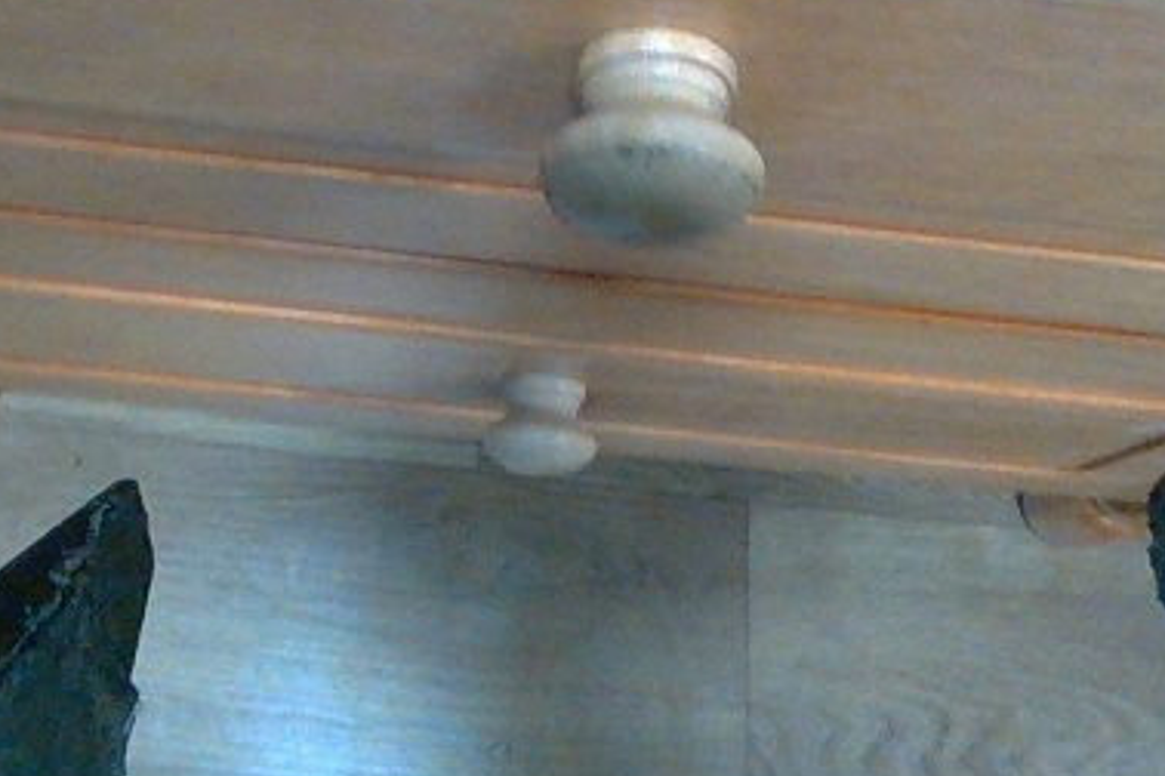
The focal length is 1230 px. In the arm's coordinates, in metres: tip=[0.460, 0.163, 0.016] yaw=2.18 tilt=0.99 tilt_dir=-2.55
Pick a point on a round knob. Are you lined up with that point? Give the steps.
Round knob: at (648, 170)
Spot straight below the gripper: (505, 765)
Error right in the picture: about 0.004 m
Error up in the picture: about 0.040 m
Picture right, in the arm's axes = (cos(yaw), sin(yaw)) = (cos(2.18), sin(2.18)) = (-0.572, 0.820)
Picture up, in the arm's axes = (-sin(yaw), cos(yaw)) = (-0.820, -0.572)
Move = error right * picture right + error up * picture up = 0.004 * (-0.572, 0.820) + 0.040 * (-0.820, -0.572) = (-0.035, -0.020) m
New position = tip + move = (0.460, 0.163) + (-0.035, -0.020) = (0.425, 0.143) m
Distance to move = sqrt((-0.035)^2 + (-0.020)^2) = 0.040 m
Lined up (within 0.02 m)? 0.040 >= 0.02, so no
